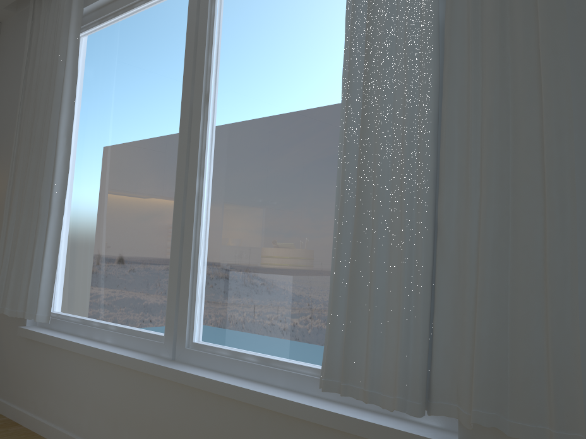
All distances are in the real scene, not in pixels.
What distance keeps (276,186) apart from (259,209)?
0.41 ft

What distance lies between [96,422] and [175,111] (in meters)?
1.57

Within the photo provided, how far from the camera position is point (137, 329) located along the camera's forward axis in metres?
2.79

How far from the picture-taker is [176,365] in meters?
2.42

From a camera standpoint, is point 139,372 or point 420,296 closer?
point 420,296

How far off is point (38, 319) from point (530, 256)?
8.58 ft

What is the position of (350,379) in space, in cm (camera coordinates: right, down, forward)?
(17, 47, 169)

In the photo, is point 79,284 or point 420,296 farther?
point 79,284

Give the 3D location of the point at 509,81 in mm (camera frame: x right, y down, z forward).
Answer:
(586, -375, 1496)

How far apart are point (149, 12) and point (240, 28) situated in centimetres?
79

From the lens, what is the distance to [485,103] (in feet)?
4.96

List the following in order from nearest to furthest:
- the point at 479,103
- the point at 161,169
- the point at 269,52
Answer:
the point at 479,103, the point at 269,52, the point at 161,169

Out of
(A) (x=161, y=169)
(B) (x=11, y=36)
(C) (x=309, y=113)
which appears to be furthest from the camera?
(B) (x=11, y=36)

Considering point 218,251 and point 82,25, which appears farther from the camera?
point 82,25

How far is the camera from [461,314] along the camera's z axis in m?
1.51

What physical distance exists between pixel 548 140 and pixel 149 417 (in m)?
2.00

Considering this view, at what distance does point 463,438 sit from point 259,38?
5.64 feet

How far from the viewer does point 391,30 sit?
5.69ft

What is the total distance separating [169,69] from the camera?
2.81m

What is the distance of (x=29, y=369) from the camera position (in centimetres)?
330

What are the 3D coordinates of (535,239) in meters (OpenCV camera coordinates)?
(0.61, 0.05, 1.42)

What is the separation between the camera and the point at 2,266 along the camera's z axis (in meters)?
3.40

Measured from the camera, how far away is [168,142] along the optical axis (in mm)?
2756
